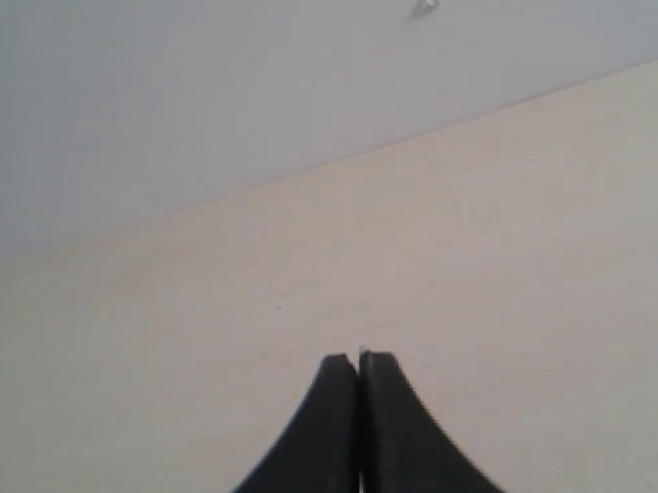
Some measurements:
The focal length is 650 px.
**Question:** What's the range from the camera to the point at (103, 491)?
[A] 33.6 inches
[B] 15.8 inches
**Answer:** [B]

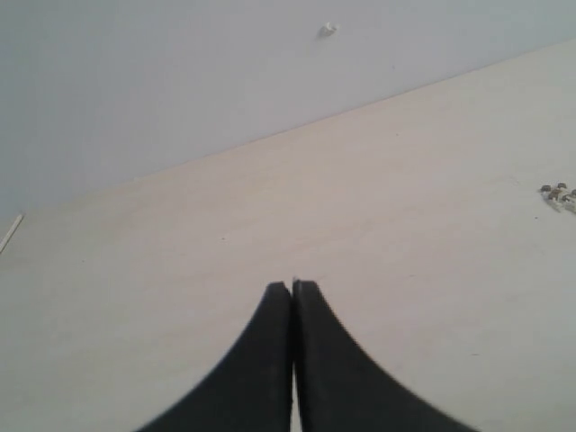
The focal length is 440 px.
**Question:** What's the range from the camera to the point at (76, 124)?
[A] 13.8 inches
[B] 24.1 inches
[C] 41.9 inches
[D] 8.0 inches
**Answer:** [B]

